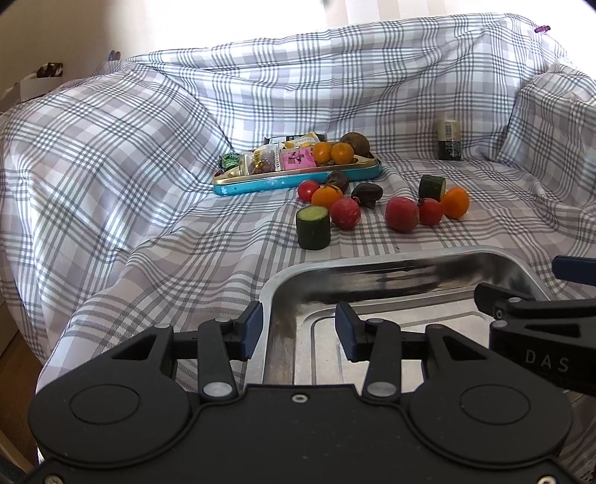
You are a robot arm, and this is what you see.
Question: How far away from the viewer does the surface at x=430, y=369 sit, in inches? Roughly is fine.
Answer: 3 inches

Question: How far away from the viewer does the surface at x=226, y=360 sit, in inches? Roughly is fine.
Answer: 3 inches

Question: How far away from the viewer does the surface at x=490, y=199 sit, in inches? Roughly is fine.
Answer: 14 inches

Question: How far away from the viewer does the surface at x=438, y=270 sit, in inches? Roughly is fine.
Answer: 9 inches

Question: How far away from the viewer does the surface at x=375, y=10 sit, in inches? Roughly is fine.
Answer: 18 inches

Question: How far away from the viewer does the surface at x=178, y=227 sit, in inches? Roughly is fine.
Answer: 14 inches

